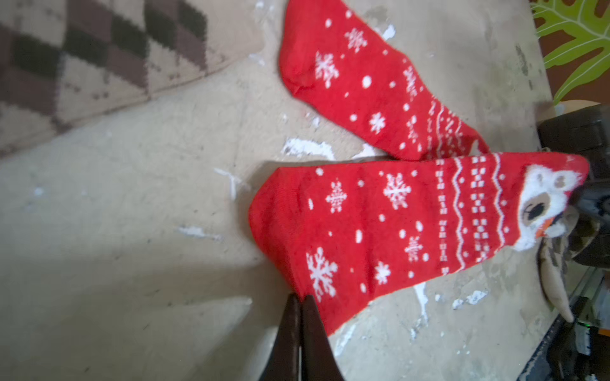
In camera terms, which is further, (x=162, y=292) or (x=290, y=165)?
(x=290, y=165)

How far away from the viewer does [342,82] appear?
134 mm

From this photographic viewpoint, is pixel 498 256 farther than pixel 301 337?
Yes

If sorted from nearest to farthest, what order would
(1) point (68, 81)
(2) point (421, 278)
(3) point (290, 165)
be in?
(1) point (68, 81) < (3) point (290, 165) < (2) point (421, 278)

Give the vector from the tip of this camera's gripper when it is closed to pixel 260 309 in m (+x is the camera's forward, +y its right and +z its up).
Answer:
(0.004, -0.020, -0.003)

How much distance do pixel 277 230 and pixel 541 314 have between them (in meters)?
0.37

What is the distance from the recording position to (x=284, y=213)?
10.1 centimetres

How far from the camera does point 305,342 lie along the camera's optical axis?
0.226 ft

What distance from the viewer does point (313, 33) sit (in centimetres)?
13.0

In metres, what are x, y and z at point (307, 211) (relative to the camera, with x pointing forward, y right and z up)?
(0.109, 0.002, -0.011)

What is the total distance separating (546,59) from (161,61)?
79.0 cm

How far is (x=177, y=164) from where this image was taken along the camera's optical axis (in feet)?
0.30

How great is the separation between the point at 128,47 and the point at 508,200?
23.0 centimetres

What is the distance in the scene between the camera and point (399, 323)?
0.467 ft

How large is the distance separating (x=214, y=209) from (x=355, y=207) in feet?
0.26

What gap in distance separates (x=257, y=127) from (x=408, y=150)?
106mm

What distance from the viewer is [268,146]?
0.369ft

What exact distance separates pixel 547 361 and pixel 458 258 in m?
0.25

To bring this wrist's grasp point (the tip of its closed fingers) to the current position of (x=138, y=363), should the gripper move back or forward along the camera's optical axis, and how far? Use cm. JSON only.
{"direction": "back", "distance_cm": 1.9}

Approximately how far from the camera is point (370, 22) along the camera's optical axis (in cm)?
17.1

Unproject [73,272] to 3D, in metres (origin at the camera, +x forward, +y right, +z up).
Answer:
(0.071, -0.077, -0.027)

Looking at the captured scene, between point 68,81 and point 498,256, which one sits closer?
point 68,81

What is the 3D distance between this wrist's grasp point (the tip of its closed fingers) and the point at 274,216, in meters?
0.04

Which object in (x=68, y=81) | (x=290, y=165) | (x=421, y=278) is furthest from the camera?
(x=421, y=278)

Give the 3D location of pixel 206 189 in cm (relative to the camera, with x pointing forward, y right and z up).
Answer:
(9.5, -4.3, -0.1)

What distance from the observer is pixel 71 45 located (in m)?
0.07

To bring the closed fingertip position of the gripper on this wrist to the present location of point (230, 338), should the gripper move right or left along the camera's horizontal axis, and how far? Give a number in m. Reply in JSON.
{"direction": "left", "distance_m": 0.031}
